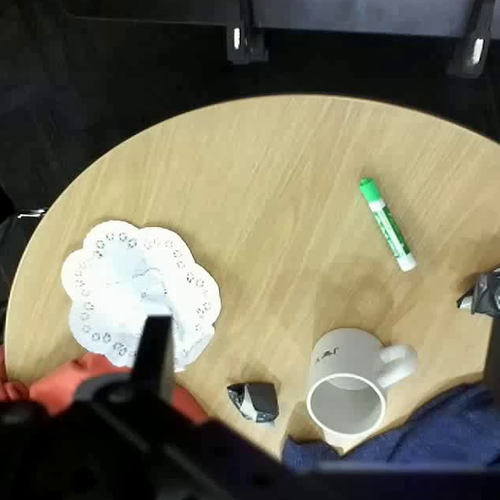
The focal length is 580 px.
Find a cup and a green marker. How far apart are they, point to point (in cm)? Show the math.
Cup: pixel (357, 367), depth ≈ 66.0 cm
Green marker: pixel (367, 186), depth ≈ 64.4 cm
Difference in the image plane ≈ 20.2 cm
Depth difference = 66.0 − 64.4 = 1.6 cm
Straight-line distance = √(difference in the image plane² + depth difference²) = √(20.2² + 1.6²) = 20.3 cm
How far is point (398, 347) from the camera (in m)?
0.677
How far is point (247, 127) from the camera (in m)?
0.668
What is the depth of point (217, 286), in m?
0.759
